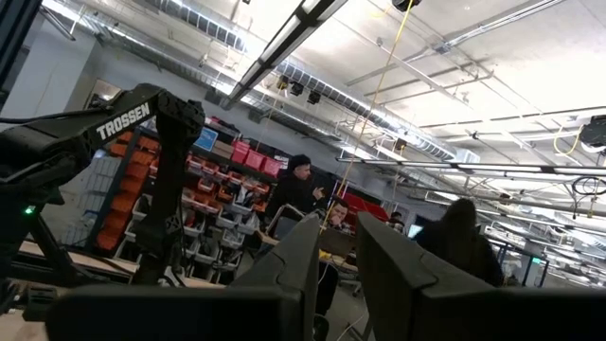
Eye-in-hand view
Does the spot at pixel (549, 230) or the spot at pixel (30, 95) sit farther from the camera? spot at pixel (549, 230)
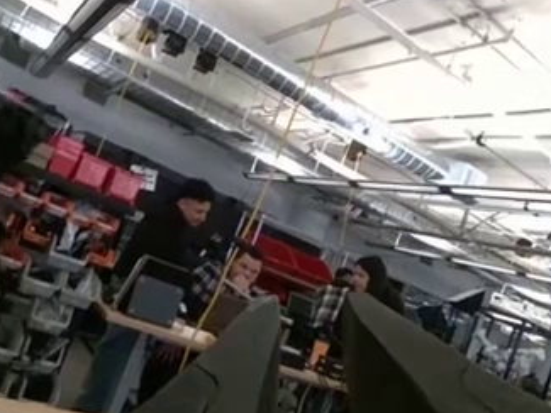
Does the spot at pixel (529, 19) or the spot at pixel (417, 266) sit farther from the camera? spot at pixel (417, 266)
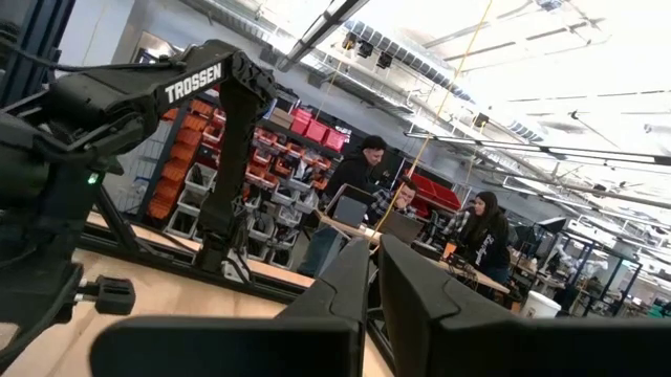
Does the spot at pixel (233, 275) or the spot at pixel (506, 187) sit farther from the camera? spot at pixel (506, 187)
